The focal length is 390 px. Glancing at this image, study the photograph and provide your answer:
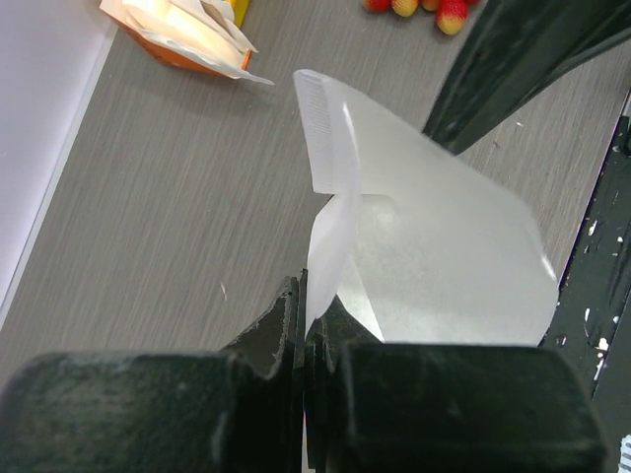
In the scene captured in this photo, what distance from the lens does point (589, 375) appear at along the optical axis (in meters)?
0.408

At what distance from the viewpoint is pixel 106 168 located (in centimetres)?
57.8

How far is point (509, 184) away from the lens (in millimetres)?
447

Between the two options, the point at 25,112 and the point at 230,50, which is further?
the point at 25,112

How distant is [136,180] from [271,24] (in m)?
0.296

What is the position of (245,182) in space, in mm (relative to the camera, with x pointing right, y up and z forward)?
(-96, 75, 523)

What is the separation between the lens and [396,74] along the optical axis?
1.613 feet

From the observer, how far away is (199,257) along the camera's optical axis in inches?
20.76

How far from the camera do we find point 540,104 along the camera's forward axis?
17.68 inches

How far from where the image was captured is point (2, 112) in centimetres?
52.4

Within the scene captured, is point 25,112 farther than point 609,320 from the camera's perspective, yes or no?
Yes

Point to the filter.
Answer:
(434,247)

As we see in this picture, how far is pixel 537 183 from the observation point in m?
0.440

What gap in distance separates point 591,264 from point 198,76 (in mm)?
558

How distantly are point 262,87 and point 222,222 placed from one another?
0.639 ft

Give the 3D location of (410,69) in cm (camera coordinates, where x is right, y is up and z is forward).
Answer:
(12.0, 21.4, 48.8)

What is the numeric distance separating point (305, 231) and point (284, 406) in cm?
44.7

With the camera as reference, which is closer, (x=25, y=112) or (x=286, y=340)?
(x=286, y=340)
